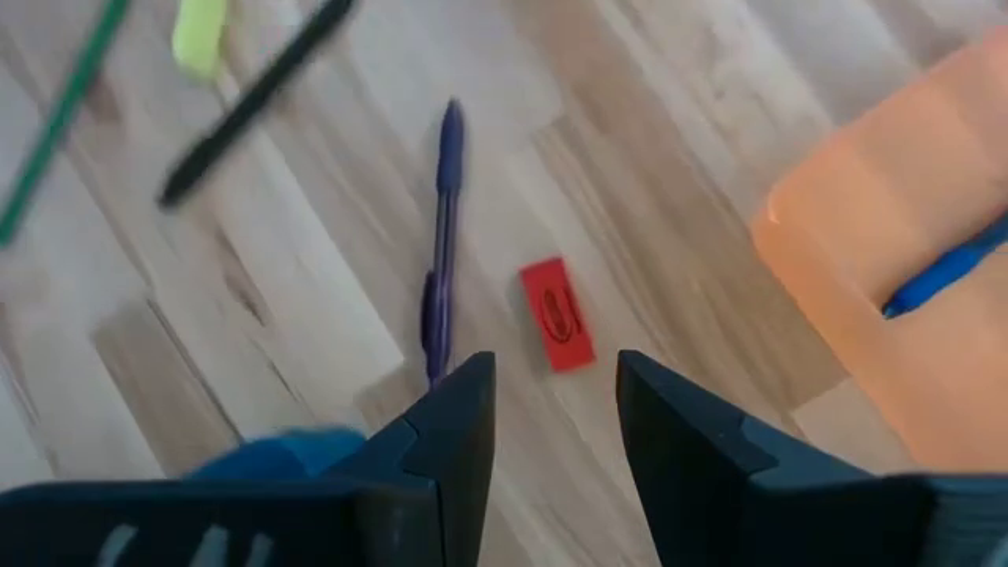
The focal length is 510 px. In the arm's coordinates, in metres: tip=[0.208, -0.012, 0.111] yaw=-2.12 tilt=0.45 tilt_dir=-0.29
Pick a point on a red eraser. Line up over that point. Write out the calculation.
Red eraser: pixel (556, 315)
Spot straight below the gripper: (571, 345)
Error right in the picture ≈ -0.007 m
Error up in the picture ≈ 0.013 m
Picture right, in the arm's axes = (cos(yaw), sin(yaw)) = (cos(-2.12), sin(-2.12)) = (-0.522, -0.853)
Picture up, in the arm's axes = (-sin(yaw), cos(yaw)) = (0.853, -0.522)
Move = error right · picture right + error up · picture up = -0.007 · (-0.522, -0.853) + 0.013 · (0.853, -0.522) = (0.015, -0.001) m
New position = tip + move = (0.208, -0.012) + (0.015, -0.001) = (0.223, -0.013) m
Distance to move = √(0.015² + (-0.001)²) = 0.015 m
Lined up before moving (within 0.02 m)? 0.015 < 0.02, so yes
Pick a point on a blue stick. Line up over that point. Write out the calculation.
Blue stick: pixel (945, 276)
Spot straight below the gripper: (571, 345)
Error right in the picture ≈ 0.156 m
Error up in the picture ≈ 0.030 m
Picture right, in the arm's axes = (cos(yaw), sin(yaw)) = (cos(-2.12), sin(-2.12)) = (-0.522, -0.853)
Picture up, in the arm's axes = (-sin(yaw), cos(yaw)) = (0.853, -0.522)
Move = error right · picture right + error up · picture up = 0.156 · (-0.522, -0.853) + 0.030 · (0.853, -0.522) = (-0.056, -0.149) m
New position = tip + move = (0.208, -0.012) + (-0.056, -0.149) = (0.152, -0.161) m
Distance to move = √((-0.056)² + (-0.149)²) = 0.159 m
Lined up before moving (within 0.02 m)? 0.159 ≥ 0.02, so no
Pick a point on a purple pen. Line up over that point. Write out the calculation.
Purple pen: pixel (441, 237)
Spot straight below the gripper: (571, 345)
Error right in the picture ≈ -0.059 m
Error up in the picture ≈ 0.049 m
Picture right, in the arm's axes = (cos(yaw), sin(yaw)) = (cos(-2.12), sin(-2.12)) = (-0.522, -0.853)
Picture up, in the arm's axes = (-sin(yaw), cos(yaw)) = (0.853, -0.522)
Move = error right · picture right + error up · picture up = -0.059 · (-0.522, -0.853) + 0.049 · (0.853, -0.522) = (0.073, 0.025) m
New position = tip + move = (0.208, -0.012) + (0.073, 0.025) = (0.281, 0.013) m
Distance to move = √(0.073² + 0.025²) = 0.077 m
Lined up before moving (within 0.02 m)? 0.077 ≥ 0.02, so no
